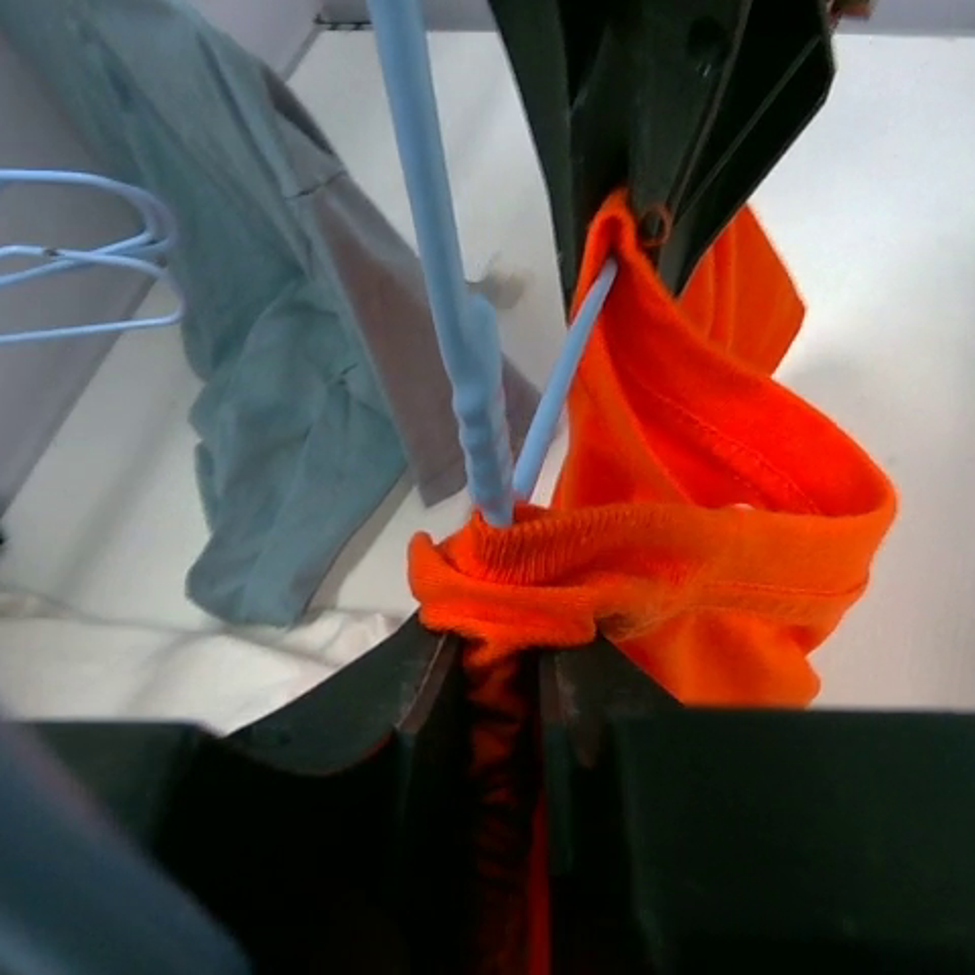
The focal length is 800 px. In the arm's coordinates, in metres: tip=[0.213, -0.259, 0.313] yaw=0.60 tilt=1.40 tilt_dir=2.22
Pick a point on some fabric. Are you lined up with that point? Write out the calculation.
Fabric: pixel (307, 326)
Spot straight below the gripper: (657, 812)
Gap right in the image ≈ -0.209 m
Gap up in the image ≈ 0.304 m
Image right, in the arm's axes = (cos(yaw), sin(yaw)) = (cos(0.60), sin(0.60)) = (0.825, 0.565)
Image up, in the arm's axes = (-sin(yaw), cos(yaw)) = (-0.565, 0.825)
Move = gap right × image right + gap up × image up = -0.209 × (0.825, 0.565) + 0.304 × (-0.565, 0.825) = (-0.344, 0.133) m
Goal = tip + move = (0.213, -0.259) + (-0.344, 0.133) = (-0.131, -0.126) m
Length of the move = √((-0.344)² + 0.133²) = 0.369 m
Lined up (within 0.02 m)? 0.369 ≥ 0.02, so no
